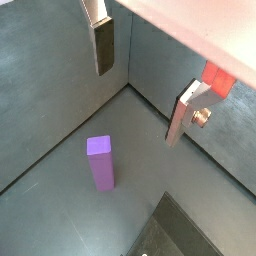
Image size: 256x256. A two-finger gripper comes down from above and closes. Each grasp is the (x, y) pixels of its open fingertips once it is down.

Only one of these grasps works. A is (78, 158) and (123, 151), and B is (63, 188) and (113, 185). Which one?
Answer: A

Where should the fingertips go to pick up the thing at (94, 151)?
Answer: [[76, 168], [124, 149]]

